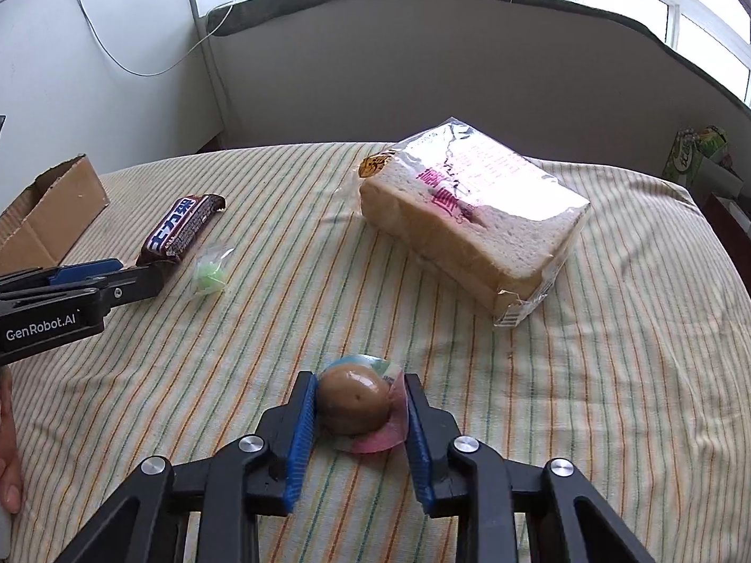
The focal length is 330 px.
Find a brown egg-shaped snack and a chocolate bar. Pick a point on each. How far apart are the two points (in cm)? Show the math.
Brown egg-shaped snack: at (353, 399), depth ≈ 10.5 cm
Chocolate bar: at (173, 236), depth ≈ 17.1 cm
Difference across the image ≈ 12.8 cm
Depth difference = 17.1 - 10.5 = 6.6 cm
Total distance = √(difference across the image² + depth difference²) = √(12.8² + 6.6²) = 14.4 cm
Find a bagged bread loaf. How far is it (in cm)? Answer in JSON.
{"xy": [477, 210], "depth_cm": 13.3}
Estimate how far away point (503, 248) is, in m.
0.123
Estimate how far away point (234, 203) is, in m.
0.218
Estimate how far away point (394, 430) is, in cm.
10.6
